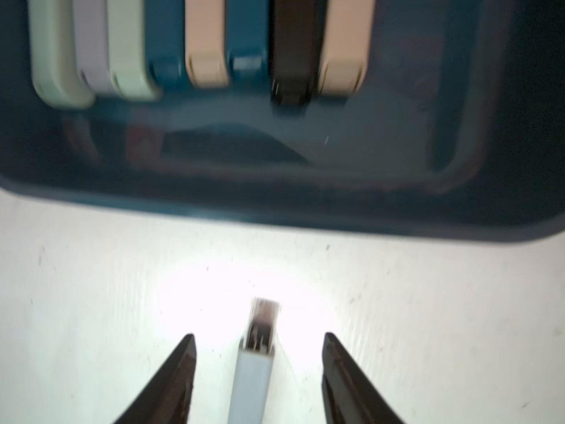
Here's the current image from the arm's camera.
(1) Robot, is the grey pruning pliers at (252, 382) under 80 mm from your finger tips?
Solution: no
